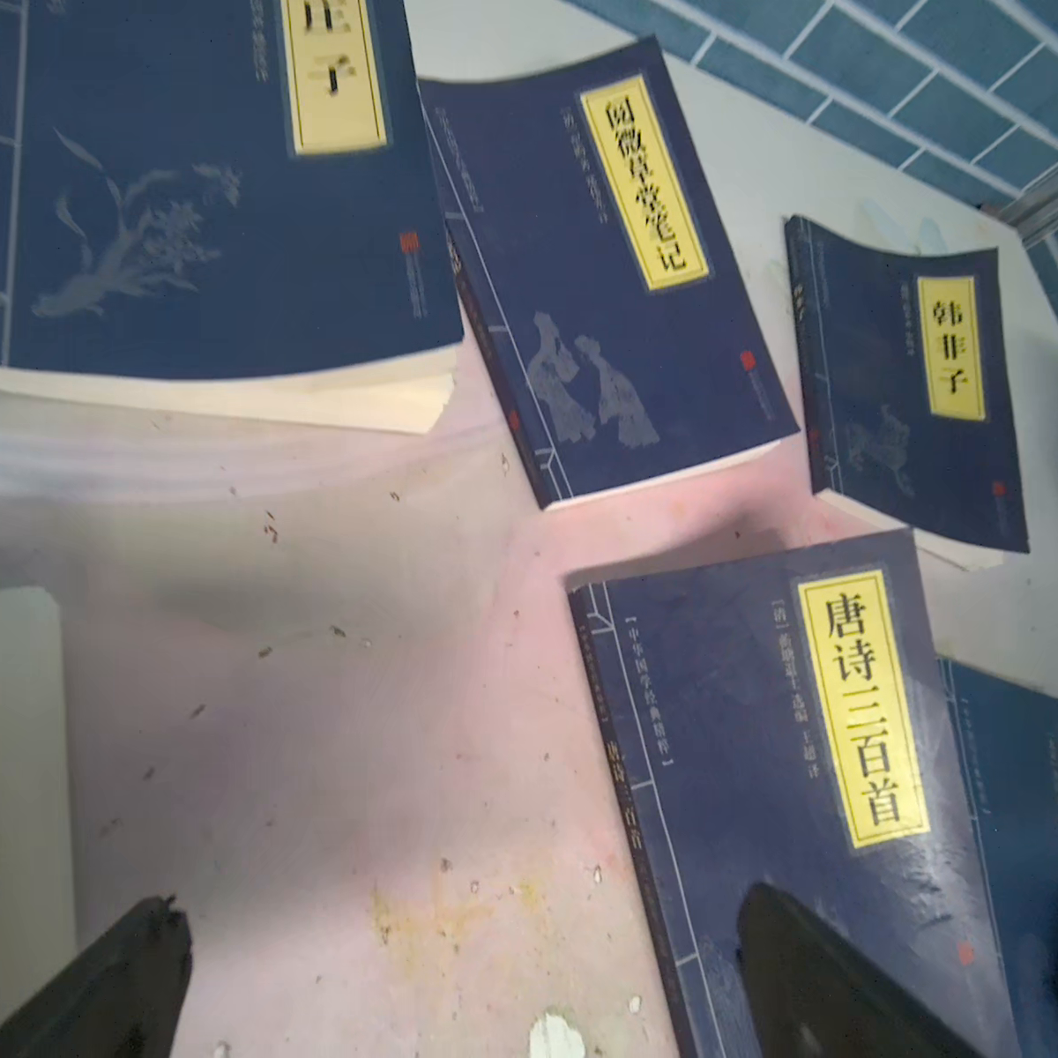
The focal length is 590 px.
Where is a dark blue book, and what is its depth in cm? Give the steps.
Pixel: (614, 324)
Edges: (526, 78), (670, 475)
Span in the image = √((670 − 526)² + (475 − 78)²) = 422 px
Actual span ≈ 17.9 cm
Depth = focal length × actual span / span in the image = 590 × 17.9 / 422 = 25.0 cm
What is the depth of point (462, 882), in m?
0.168
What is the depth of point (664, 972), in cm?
18.4
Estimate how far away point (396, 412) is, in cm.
19.3
